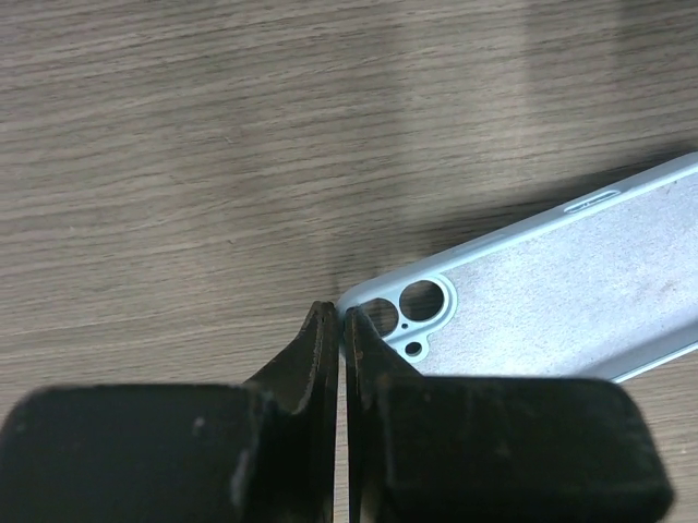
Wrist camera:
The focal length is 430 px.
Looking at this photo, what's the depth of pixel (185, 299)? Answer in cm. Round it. 17cm.
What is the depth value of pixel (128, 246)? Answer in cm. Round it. About 16cm.
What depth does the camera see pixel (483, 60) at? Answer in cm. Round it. Roughly 14cm from the viewpoint.
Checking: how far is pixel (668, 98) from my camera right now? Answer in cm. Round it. The camera is 14cm from pixel (668, 98).
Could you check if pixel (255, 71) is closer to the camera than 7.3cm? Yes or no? No.
